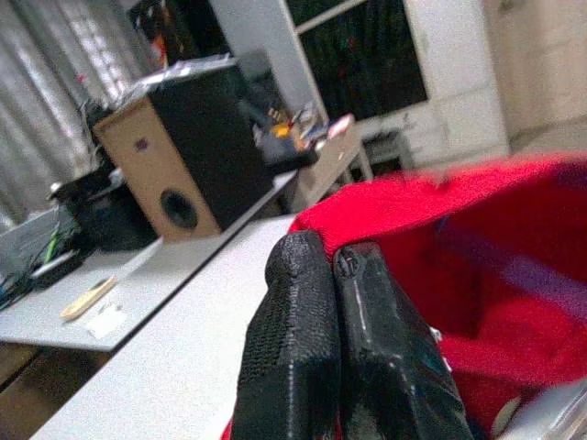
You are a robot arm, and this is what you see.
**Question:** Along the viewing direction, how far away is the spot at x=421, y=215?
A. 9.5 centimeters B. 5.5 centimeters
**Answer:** A.

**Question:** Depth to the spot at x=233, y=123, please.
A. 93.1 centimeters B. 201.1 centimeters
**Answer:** A.

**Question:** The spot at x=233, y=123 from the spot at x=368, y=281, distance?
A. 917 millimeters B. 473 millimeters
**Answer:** A.

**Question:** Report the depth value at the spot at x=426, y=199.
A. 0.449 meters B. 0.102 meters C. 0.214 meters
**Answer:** B.

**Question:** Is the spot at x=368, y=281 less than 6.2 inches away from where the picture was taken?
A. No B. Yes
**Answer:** B.

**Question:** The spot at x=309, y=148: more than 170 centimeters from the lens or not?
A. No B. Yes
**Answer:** A.

